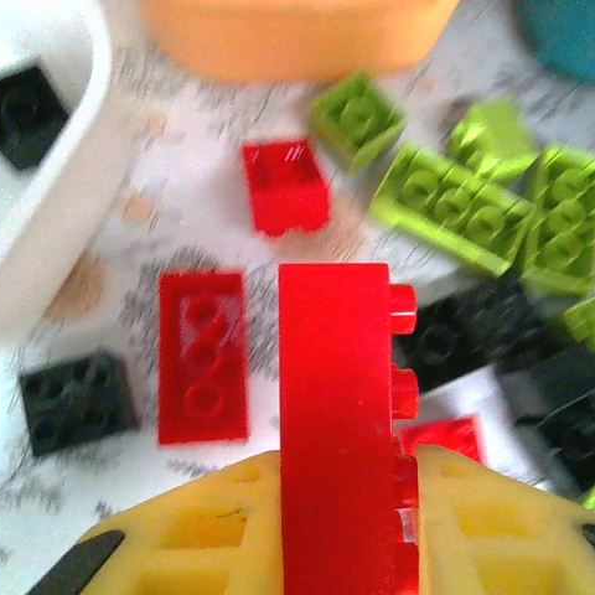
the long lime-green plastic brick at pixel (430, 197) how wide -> 3.6cm
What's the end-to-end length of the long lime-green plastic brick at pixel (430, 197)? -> 6.4cm
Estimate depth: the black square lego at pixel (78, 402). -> 17.0cm
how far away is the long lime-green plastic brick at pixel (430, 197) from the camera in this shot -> 20.5cm
